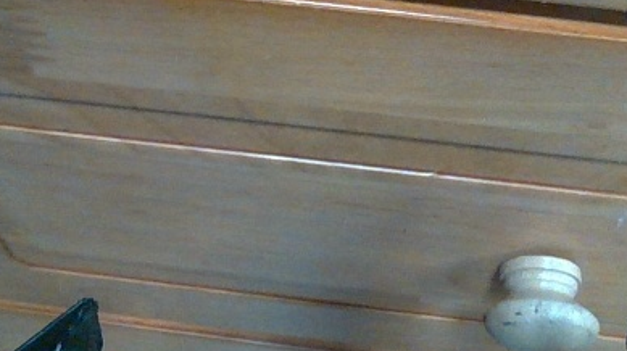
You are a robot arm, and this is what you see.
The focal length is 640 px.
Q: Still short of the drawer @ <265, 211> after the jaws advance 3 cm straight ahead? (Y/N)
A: Y
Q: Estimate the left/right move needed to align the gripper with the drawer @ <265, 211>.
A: Roughly 1.6 cm to the left for the drawer @ <265, 211>.
